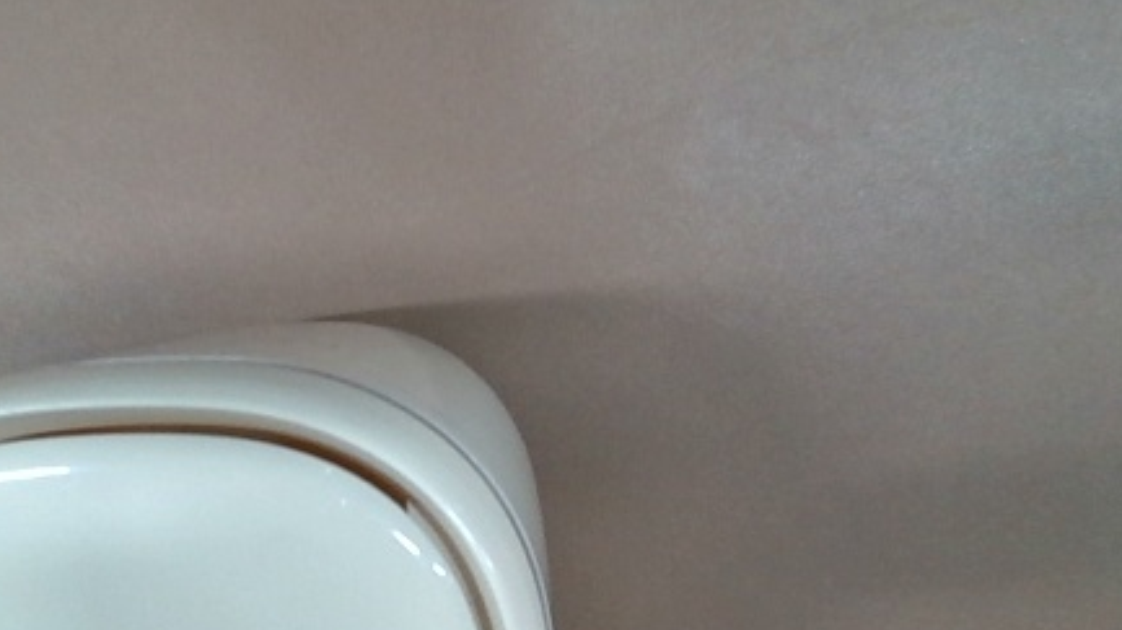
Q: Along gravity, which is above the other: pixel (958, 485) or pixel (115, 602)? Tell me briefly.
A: It's pixel (115, 602).
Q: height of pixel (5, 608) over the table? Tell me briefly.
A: Its height is 5.7 inches.
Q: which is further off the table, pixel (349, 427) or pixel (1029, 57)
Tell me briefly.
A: It's pixel (349, 427).
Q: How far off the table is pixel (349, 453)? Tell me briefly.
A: It's 5.6 inches up.
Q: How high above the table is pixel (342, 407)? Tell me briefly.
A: Its height is 5.4 inches.
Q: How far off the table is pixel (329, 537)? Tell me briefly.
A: It's 5.8 inches up.
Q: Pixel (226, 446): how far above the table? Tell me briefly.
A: Its height is 5.8 inches.
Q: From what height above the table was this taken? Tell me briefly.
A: It's 11.3 inches up.
